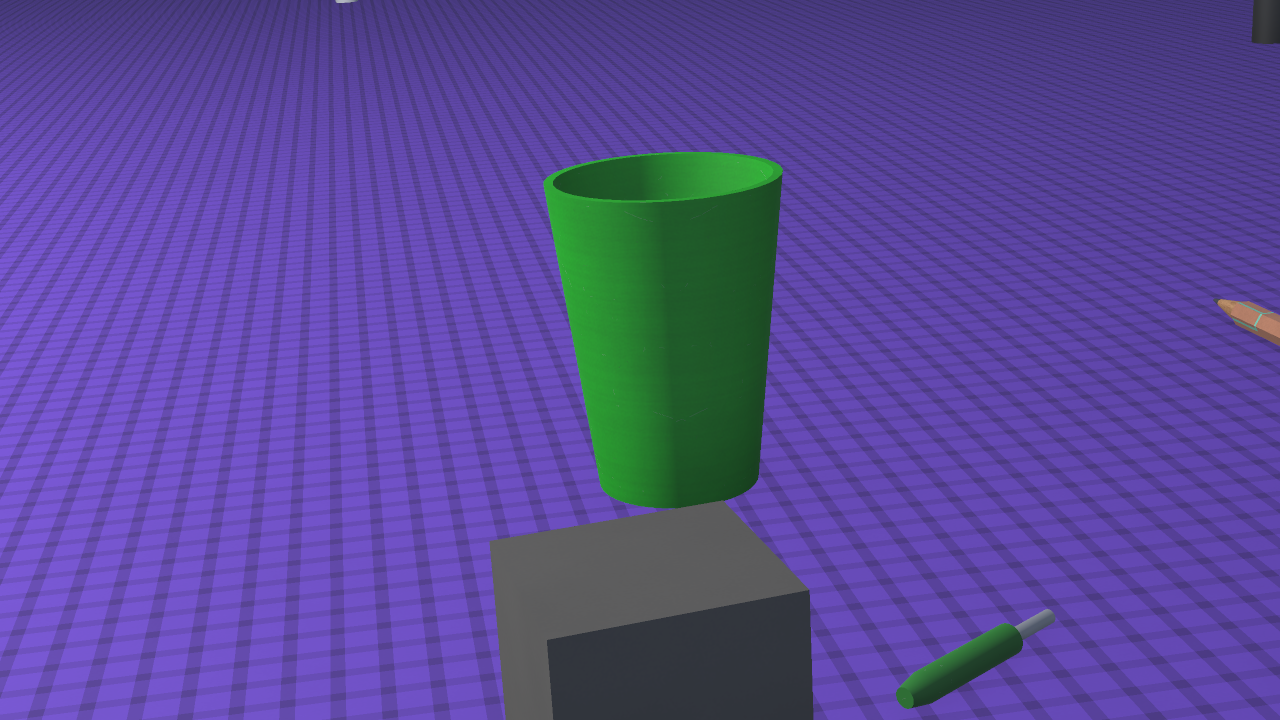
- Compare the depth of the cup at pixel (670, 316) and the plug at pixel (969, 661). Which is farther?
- the cup
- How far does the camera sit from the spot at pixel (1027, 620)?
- 46 cm
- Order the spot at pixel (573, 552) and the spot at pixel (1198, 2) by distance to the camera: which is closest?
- the spot at pixel (573, 552)
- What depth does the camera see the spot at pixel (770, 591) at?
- 37 cm
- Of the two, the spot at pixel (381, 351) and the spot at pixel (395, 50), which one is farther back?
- the spot at pixel (395, 50)
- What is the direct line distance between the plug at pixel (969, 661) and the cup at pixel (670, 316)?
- 15 cm
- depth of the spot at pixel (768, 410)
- 64 cm
